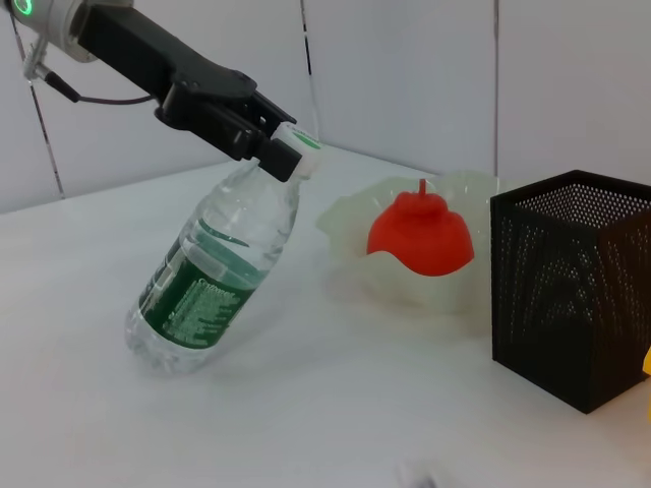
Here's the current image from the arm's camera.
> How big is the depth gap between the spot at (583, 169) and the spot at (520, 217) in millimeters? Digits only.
261
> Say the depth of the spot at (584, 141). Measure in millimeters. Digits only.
590
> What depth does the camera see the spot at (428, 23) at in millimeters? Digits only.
726
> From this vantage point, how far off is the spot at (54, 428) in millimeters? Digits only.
376
